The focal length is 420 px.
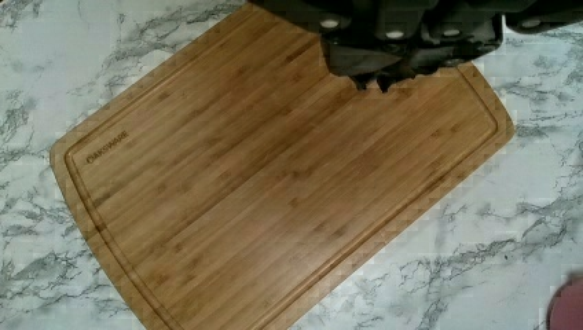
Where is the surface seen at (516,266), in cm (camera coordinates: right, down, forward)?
(21.8, 10.6, 42.6)

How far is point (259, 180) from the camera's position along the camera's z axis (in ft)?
1.412

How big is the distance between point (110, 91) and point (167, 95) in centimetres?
6.3

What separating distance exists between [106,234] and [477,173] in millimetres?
383

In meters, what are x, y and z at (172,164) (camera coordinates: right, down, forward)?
(-0.129, 0.004, 0.437)

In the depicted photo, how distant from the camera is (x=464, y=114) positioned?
43.7 cm

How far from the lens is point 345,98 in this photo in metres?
0.445

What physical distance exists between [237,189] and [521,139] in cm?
30.2

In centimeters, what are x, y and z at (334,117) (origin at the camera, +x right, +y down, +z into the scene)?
(3.8, -4.5, 44.1)

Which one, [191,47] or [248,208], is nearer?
[248,208]

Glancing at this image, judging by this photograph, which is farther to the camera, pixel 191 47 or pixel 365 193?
pixel 191 47

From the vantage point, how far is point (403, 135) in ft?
1.426

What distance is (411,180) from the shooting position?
42.6 centimetres

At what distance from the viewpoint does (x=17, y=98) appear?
1.514 feet

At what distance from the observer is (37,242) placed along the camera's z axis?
0.427 meters

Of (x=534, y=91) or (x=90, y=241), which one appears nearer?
(x=90, y=241)

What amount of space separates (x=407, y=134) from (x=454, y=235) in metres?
0.113

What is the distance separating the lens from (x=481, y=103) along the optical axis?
439 millimetres

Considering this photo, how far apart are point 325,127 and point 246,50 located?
0.121m

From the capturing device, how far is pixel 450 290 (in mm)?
421

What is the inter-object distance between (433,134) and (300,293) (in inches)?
8.21
